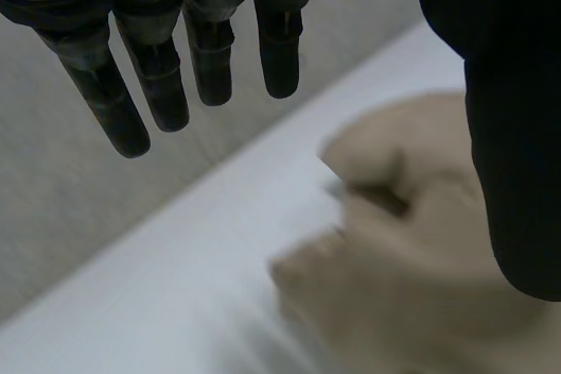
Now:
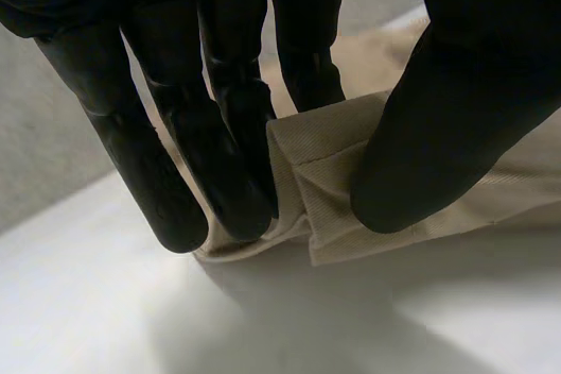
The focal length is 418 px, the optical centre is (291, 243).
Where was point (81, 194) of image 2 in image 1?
[114, 250]
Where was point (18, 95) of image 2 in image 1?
[49, 166]
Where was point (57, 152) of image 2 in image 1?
[89, 213]
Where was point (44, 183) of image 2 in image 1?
[79, 242]
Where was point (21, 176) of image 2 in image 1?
[59, 239]
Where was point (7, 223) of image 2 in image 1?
[50, 283]
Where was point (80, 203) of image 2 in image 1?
[115, 261]
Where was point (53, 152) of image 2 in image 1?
[85, 213]
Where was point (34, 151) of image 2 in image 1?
[68, 215]
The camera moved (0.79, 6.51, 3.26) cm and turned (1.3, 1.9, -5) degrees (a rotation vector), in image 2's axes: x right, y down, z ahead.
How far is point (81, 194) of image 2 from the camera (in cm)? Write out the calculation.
Same point in image 1: (114, 250)
Lens distortion: small
With the camera's turn undone = (114, 250) rotated by (-1.3, -1.9, 5) degrees = (97, 243)
Disparity in y = 243 - 194 = 49 px
Pixels from centre = 243 - 243 = 0 px
Depth = (focal length * move down - pixels from centre * move ahead) / disparity = (418 * 6.51 - 0 * 3.26) / 49 = (2721.18 - 0) / 49 = 2721.18 / 49 = 55.5 cm
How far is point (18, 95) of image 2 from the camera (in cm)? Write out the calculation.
Same point in image 1: (49, 166)
Lens distortion: small
With the camera's turn undone = (49, 166) rotated by (-1.3, -1.9, 5) degrees = (39, 153)
Disparity in y = 153 - 95 = 58 px
Pixels from centre = 153 - 243 = -90 px
Depth = (focal length * move down - pixels from centre * move ahead) / disparity = (418 * 6.51 - (-90) * 3.26) / 58 = (2721.18 - (-293.4)) / 58 = 3014.58 / 58 = 52.0 cm
